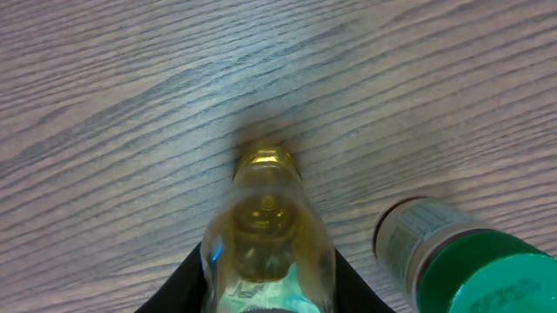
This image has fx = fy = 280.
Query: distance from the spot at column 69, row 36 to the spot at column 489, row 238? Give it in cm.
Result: 26.5 cm
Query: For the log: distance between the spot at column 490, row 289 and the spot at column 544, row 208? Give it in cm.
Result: 14.2 cm
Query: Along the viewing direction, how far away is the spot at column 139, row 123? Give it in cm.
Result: 18.7 cm
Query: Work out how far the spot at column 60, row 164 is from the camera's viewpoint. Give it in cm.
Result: 18.8 cm
